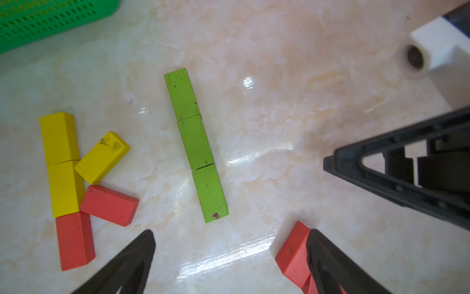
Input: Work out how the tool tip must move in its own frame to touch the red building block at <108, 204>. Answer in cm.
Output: left: 15.4; down: 6.7; forward: 8.9
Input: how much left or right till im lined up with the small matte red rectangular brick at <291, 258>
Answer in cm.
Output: right: 7.2
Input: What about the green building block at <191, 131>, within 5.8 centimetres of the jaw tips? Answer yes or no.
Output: no
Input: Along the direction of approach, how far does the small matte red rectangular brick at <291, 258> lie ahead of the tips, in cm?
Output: 5.7
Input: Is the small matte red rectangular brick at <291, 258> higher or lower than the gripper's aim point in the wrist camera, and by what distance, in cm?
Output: down: 11.9
